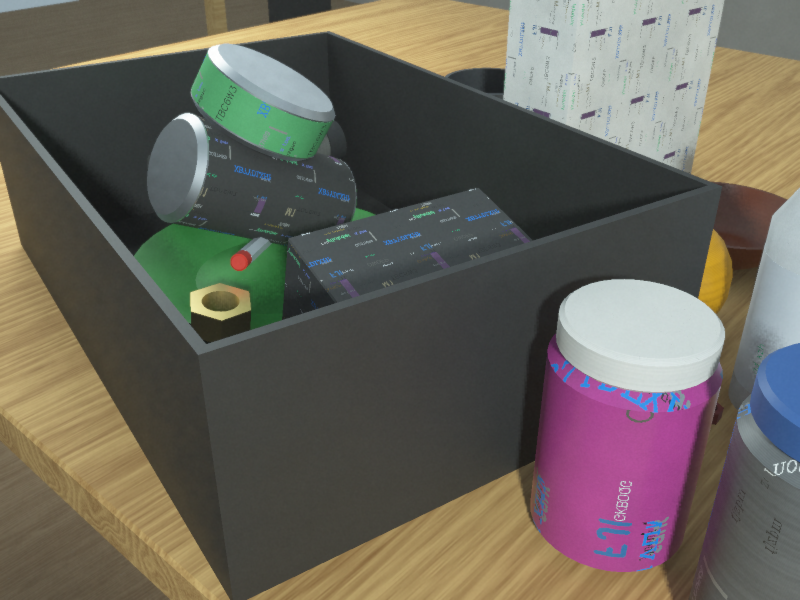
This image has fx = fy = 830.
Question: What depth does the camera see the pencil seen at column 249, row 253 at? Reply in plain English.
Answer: Measured from the camera, the pencil seen at column 249, row 253 is 488mm away.

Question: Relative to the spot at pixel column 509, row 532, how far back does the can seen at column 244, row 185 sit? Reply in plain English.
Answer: Seen from the camera, the can seen at column 244, row 185 lies further off than the spot at pixel column 509, row 532 by about 128mm.

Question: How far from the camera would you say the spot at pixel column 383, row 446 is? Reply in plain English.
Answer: In camera coordinates, the spot at pixel column 383, row 446 has a depth of 339mm.

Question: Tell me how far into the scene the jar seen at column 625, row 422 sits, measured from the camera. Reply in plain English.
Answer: Along the camera's viewing axis, the jar seen at column 625, row 422 is 301mm out.

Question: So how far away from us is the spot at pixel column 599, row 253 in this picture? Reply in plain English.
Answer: In this image, the depth of the spot at pixel column 599, row 253 is roughly 363mm.

